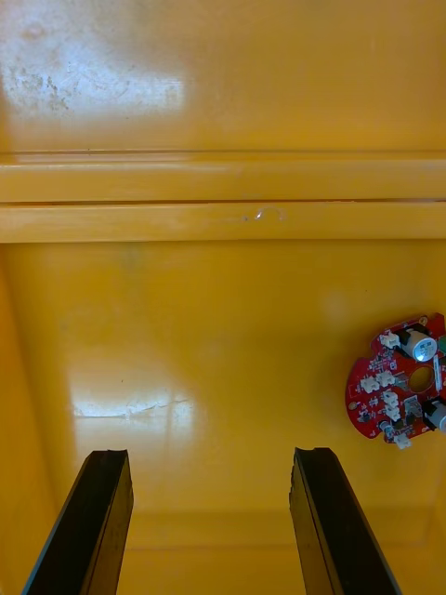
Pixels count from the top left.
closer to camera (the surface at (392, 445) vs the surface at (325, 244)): The surface at (325, 244).
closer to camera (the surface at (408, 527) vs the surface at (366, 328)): The surface at (366, 328).
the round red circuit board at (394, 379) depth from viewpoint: 233 millimeters.
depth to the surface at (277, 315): 231 millimeters.
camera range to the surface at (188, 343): 236 millimeters.
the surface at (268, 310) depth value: 230 millimeters.
